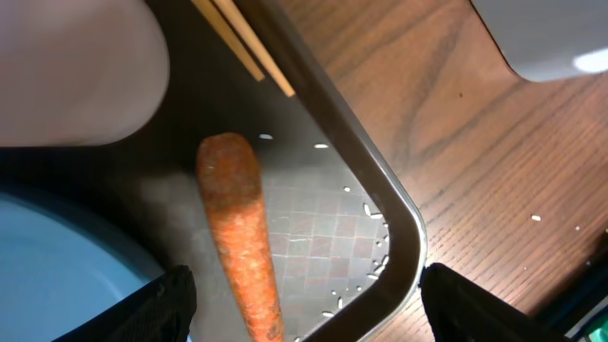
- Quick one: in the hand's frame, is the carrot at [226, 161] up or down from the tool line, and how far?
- Up by 0.020 m.
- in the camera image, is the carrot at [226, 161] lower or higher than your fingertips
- Higher.
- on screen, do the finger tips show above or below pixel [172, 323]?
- Above.
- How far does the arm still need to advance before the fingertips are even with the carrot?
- Around 0.044 m.
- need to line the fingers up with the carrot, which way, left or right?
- Left.
